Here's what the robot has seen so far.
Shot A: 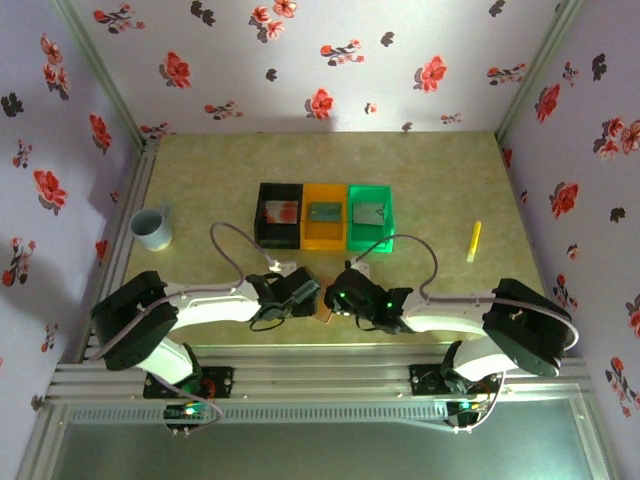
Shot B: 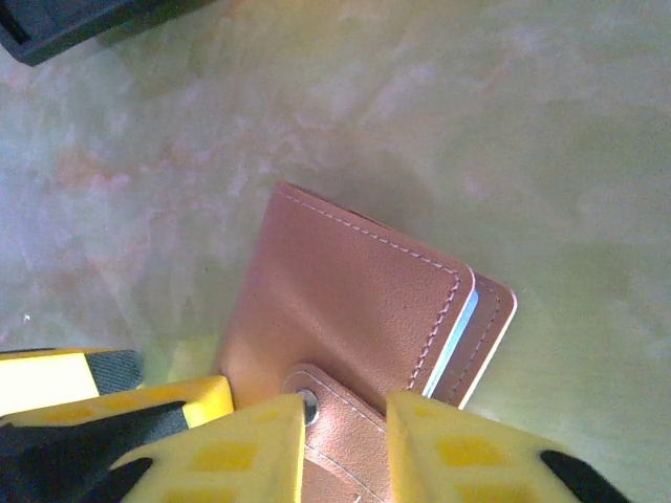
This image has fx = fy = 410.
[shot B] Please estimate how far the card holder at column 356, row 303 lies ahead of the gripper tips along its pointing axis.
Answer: Close to 2.1 cm.
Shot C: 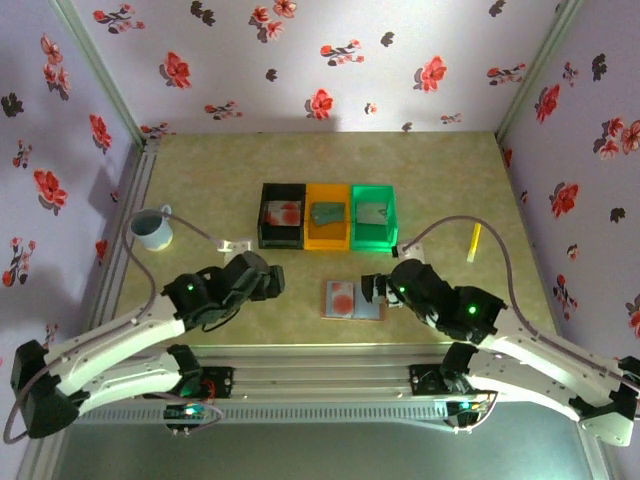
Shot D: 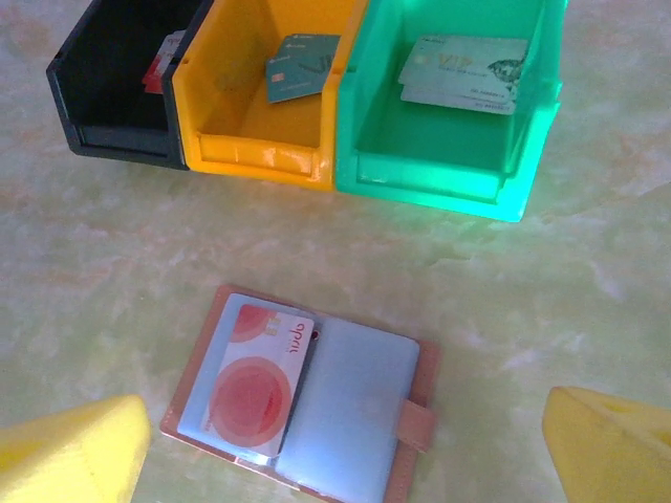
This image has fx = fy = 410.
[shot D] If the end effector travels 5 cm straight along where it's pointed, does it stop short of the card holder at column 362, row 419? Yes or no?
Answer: Yes.
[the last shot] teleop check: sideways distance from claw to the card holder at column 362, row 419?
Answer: My estimate is 1.2 cm to the right.
